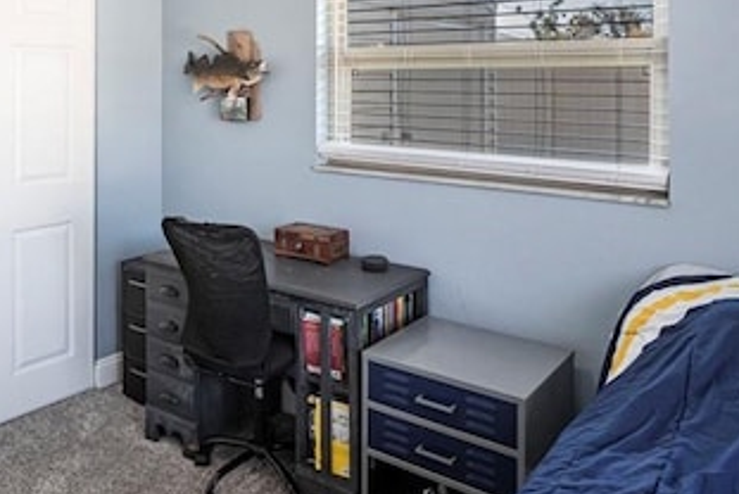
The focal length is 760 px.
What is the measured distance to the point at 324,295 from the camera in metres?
2.70

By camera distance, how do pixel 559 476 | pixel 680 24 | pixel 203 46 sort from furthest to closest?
pixel 203 46
pixel 680 24
pixel 559 476

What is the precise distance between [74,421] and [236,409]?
0.75m

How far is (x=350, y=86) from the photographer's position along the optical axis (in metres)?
3.30

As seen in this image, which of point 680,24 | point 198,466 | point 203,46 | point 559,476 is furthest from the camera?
point 203,46

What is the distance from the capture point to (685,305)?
7.41 feet

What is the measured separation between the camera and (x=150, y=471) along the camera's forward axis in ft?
9.79

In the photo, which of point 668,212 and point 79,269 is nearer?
point 668,212

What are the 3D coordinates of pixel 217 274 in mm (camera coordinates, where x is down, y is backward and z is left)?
(94, -2637, 538)

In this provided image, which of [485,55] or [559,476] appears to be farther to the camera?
[485,55]

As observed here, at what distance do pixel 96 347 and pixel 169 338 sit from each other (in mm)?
758

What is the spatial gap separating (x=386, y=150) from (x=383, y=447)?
4.02 feet

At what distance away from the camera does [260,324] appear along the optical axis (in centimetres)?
267

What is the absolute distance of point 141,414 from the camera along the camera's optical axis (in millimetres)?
3454

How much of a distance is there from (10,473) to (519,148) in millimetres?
2320

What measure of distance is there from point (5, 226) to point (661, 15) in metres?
2.70

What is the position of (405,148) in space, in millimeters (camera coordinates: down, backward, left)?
(-415, -3188, -138)

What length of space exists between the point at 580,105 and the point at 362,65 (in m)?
0.95

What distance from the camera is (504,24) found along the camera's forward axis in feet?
9.43

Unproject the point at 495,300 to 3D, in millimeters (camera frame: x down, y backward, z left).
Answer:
(191, -2947, -454)

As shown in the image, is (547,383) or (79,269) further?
(79,269)

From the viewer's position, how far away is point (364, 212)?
10.6ft

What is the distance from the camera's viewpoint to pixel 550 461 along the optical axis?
1785 mm
